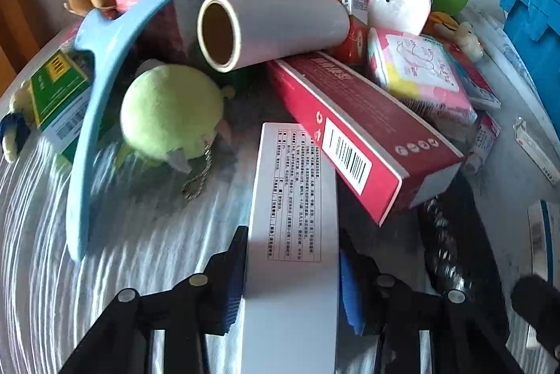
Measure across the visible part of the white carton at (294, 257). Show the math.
Physical size ≈ 3.9 cm
Edges: (246, 255), (338, 260)
Apparent size = √((338 − 246)² + (260 − 255)²) = 92 px
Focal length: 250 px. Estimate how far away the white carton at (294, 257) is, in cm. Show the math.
Depth = focal length × physical size / apparent size = 250 × 3.9 / 92 = 10.6 cm
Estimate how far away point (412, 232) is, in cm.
12.5
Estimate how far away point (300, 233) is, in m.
0.106
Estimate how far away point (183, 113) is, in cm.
11.7
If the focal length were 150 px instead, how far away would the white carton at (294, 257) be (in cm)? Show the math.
Depth = focal length × physical size / apparent size = 150 × 3.9 / 92 = 6.4 cm
